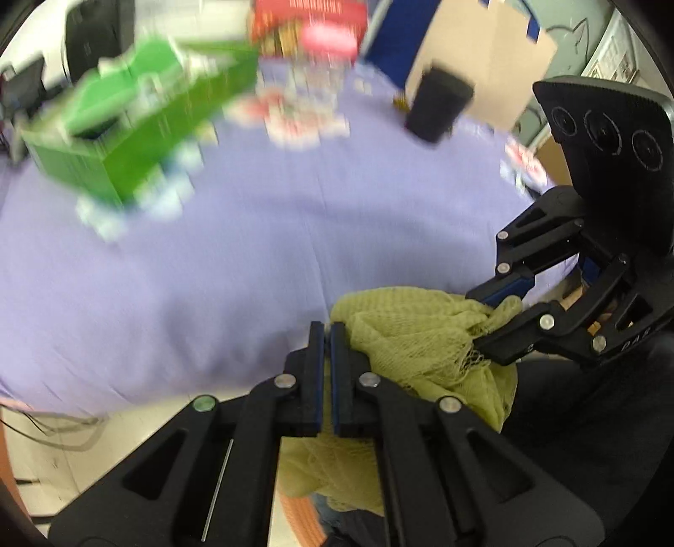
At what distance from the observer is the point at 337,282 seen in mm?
202

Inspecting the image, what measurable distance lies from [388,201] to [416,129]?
190 millimetres

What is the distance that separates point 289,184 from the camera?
0.236 meters

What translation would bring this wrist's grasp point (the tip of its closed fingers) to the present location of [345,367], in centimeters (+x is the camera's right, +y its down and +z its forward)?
(0.7, 0.4, -3.7)

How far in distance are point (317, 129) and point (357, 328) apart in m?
0.272

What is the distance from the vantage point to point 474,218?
0.287m

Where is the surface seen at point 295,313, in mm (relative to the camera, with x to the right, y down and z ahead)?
(-23, 34, 184)

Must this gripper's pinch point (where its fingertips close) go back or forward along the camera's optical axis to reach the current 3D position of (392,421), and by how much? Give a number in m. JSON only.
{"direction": "back", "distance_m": 0.069}

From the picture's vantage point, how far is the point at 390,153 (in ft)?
1.028

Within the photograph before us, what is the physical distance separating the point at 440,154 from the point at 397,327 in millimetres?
342

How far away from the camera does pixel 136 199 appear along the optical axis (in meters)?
0.183

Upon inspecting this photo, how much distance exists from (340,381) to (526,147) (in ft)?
5.354

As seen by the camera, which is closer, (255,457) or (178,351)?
(255,457)

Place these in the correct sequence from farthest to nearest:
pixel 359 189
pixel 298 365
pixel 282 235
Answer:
pixel 359 189
pixel 282 235
pixel 298 365

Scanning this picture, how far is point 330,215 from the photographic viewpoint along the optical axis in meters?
0.231

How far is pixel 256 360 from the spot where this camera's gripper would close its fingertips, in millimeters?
66

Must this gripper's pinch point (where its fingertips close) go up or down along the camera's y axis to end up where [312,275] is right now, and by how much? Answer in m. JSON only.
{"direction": "up", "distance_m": 0.028}

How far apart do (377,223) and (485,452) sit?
21.2cm

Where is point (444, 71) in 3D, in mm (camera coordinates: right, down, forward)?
(166, -278, 261)

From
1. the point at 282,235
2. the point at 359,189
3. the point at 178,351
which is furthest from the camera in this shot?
the point at 359,189

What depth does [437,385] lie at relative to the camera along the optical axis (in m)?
0.102

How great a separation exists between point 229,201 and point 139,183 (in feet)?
0.313

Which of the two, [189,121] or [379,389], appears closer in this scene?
[379,389]

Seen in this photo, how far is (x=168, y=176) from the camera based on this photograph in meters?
0.204

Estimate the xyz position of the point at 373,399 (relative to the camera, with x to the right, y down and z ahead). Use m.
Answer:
(0.015, 0.042, 0.074)

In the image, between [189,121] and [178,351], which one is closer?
[178,351]

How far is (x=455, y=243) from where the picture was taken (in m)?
0.253
